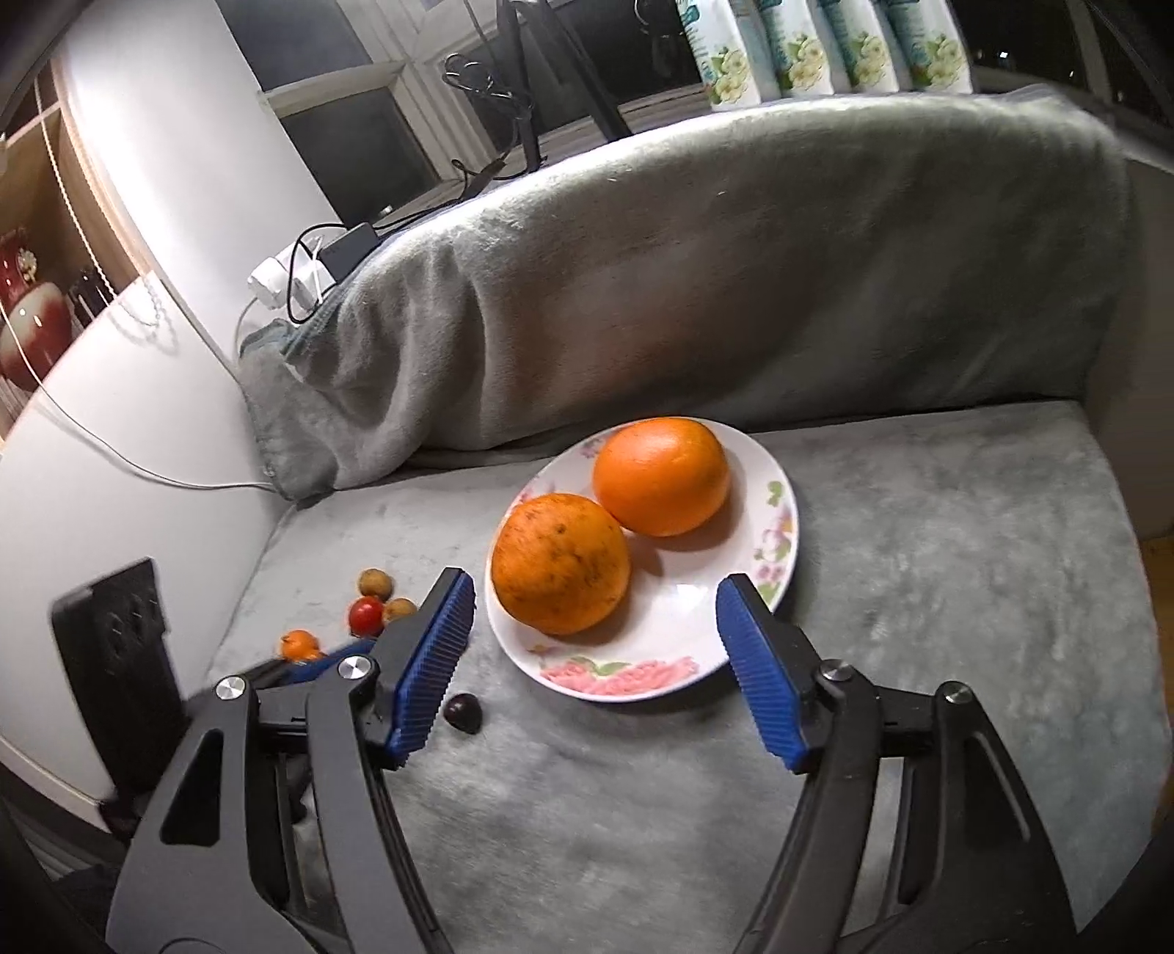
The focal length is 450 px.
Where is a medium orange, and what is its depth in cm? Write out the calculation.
Location: (662, 472)
Opposite edges: (593, 477), (729, 477)
Size in pixels = 729 - 593 = 136 px
Physical size ≈ 7.3 cm
Depth = focal length * physical size / size in pixels = 450 * 7.3 / 136 = 24.2 cm
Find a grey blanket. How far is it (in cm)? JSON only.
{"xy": [789, 263], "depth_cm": 20.3}
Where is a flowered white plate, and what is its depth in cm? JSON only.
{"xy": [658, 643], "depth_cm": 21.3}
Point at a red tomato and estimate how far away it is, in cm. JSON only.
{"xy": [365, 617], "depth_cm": 29.5}
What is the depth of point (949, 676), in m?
0.140
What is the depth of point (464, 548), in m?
0.333
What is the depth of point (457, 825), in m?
0.180
